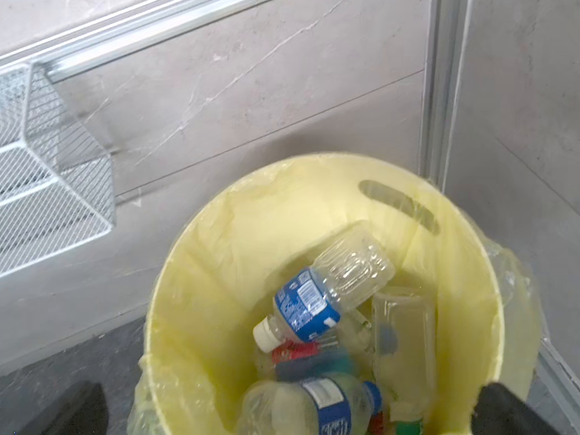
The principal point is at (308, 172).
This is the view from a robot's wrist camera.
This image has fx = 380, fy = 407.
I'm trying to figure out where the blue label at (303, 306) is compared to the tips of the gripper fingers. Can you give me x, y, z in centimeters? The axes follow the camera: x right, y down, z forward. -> (1.6, 6.9, 29.4)
